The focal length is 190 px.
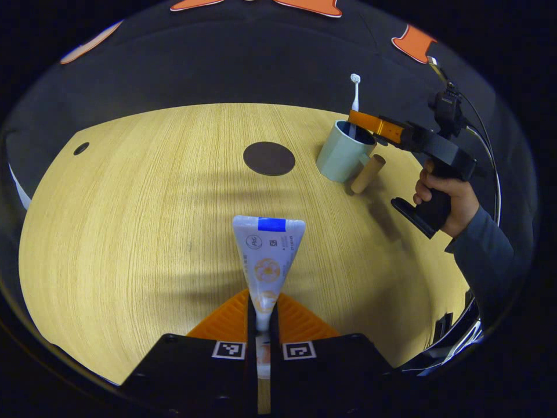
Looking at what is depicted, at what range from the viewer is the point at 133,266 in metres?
0.20

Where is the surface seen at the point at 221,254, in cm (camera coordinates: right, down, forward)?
(-7.9, 7.2, 24.3)

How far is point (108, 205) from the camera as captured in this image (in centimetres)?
23.2

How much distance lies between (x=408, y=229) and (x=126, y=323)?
57.5 centimetres

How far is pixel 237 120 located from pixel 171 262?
430 millimetres

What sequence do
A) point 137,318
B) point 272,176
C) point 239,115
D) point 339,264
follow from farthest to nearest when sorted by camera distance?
point 239,115 > point 272,176 > point 339,264 > point 137,318

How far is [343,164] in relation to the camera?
1.092 ft

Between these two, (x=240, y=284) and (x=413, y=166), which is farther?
(x=413, y=166)

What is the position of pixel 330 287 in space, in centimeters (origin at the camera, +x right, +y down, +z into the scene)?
(8.1, 13.3, 25.0)

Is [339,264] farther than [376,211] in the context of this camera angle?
No

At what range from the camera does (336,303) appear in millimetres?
238

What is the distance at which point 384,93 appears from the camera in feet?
1.66

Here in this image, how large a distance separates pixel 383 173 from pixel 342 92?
0.38m

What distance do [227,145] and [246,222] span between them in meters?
0.32

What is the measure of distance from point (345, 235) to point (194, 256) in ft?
0.81

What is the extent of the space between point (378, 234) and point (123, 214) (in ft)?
1.55

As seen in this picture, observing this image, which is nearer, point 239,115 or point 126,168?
point 126,168

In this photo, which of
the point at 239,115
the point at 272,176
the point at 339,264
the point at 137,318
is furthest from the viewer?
the point at 239,115

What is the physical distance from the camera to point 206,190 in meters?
0.30

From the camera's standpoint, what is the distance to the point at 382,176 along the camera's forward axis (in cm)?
43.6

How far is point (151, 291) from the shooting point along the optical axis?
7.35 inches

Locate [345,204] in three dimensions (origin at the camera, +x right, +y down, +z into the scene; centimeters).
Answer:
(13.2, -1.0, 34.8)

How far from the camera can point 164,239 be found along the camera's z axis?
23.3 cm
